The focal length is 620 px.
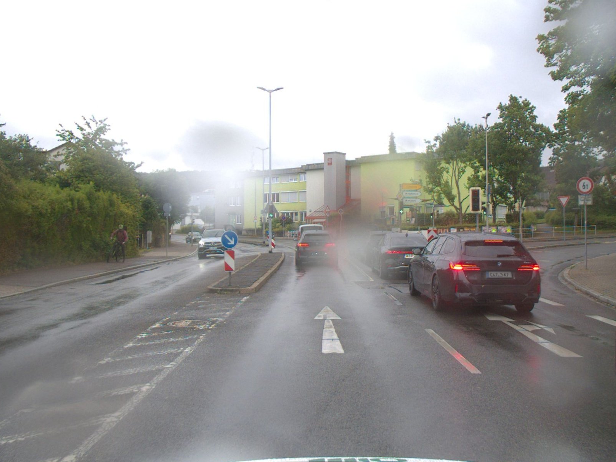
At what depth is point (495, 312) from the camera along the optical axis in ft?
37.0

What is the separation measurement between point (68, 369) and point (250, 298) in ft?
21.8

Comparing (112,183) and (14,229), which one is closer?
(14,229)

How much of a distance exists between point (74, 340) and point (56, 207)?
17.2 metres

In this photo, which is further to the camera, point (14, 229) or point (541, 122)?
point (541, 122)

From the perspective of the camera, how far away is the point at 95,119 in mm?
57399

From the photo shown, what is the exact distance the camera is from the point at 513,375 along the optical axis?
1100cm

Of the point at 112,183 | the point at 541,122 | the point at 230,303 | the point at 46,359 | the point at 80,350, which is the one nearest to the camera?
the point at 46,359

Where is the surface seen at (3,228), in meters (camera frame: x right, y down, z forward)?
(-10.03, -0.07, 20.77)

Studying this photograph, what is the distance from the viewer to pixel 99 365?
23.4ft

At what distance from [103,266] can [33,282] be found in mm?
7920

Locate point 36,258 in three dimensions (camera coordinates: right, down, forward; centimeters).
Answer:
(-1015, 97, 2359)

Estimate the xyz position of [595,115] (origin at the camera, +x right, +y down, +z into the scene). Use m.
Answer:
(10.28, -3.93, 21.92)

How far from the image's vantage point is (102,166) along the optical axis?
40137 mm

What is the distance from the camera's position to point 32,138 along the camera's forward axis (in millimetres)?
38377

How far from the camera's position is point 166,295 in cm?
1509

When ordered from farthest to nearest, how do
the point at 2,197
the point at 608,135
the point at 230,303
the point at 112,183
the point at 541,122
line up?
the point at 541,122 → the point at 112,183 → the point at 608,135 → the point at 2,197 → the point at 230,303

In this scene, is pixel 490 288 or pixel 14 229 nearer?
pixel 490 288

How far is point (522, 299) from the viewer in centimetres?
1116

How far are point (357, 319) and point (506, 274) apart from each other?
9.65 feet

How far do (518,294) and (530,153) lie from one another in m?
57.9

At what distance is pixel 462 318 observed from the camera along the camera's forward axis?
11180 mm

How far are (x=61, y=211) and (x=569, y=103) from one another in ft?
64.7
